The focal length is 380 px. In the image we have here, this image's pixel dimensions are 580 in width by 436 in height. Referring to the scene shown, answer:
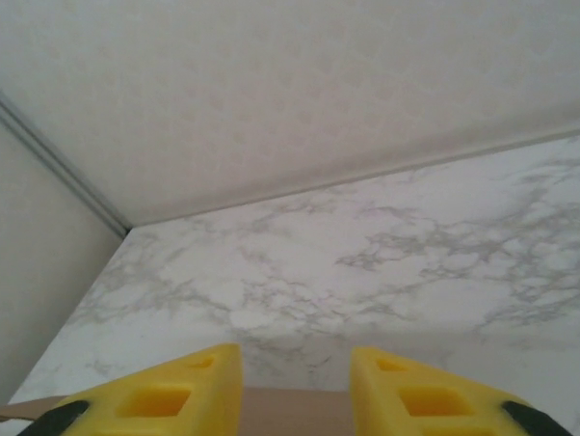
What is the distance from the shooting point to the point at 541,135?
517 millimetres

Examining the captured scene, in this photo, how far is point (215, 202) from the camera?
79.6 centimetres

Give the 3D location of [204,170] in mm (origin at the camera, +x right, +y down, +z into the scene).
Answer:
(-165, -92, 738)

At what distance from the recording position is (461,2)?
0.434 m

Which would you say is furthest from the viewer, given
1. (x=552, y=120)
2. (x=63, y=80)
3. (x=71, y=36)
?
(x=63, y=80)

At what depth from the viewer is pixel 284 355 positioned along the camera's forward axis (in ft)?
1.468

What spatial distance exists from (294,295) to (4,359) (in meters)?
0.569

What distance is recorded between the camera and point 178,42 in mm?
553

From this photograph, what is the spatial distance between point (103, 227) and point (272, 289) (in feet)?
1.854

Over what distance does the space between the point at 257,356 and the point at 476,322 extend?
25.1 centimetres

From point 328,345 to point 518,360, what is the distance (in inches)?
7.43

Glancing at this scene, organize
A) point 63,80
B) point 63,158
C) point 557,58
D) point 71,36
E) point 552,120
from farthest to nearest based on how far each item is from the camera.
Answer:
point 63,158 > point 63,80 > point 71,36 > point 552,120 > point 557,58

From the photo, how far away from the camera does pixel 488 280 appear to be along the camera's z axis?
0.397 m

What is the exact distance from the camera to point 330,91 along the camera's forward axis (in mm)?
554

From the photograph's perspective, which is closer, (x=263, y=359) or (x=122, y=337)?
(x=263, y=359)

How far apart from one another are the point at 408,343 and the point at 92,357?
504mm

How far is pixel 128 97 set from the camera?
0.649 meters

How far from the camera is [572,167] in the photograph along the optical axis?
0.449 meters

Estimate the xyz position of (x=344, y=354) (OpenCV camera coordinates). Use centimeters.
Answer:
(5.9, 14.9, 41.3)

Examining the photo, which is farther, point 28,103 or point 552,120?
point 28,103

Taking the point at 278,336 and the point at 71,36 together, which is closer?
the point at 278,336

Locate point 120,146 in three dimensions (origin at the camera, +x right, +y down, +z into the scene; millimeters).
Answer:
(-332, -141, 744)

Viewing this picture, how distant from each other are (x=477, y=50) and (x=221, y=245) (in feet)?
1.591
